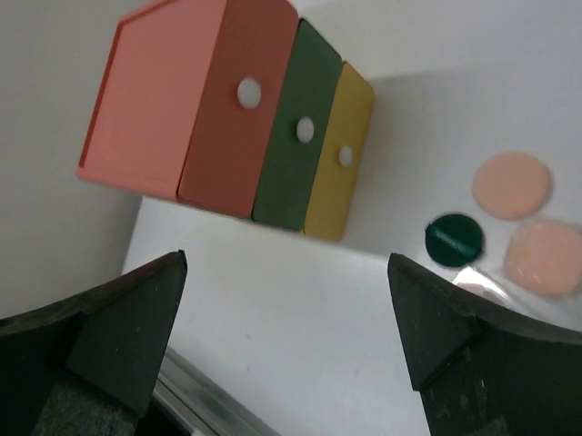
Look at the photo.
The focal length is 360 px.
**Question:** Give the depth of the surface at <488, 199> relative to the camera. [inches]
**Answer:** Around 12.6 inches.

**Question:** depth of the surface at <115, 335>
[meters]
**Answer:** Around 0.094 meters.

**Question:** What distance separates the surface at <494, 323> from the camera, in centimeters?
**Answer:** Around 7.6 centimeters.

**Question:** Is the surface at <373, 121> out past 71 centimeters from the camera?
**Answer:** No.

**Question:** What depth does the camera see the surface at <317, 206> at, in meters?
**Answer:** Around 0.363 meters.

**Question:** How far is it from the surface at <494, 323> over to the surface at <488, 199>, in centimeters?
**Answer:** Around 27.9 centimeters.

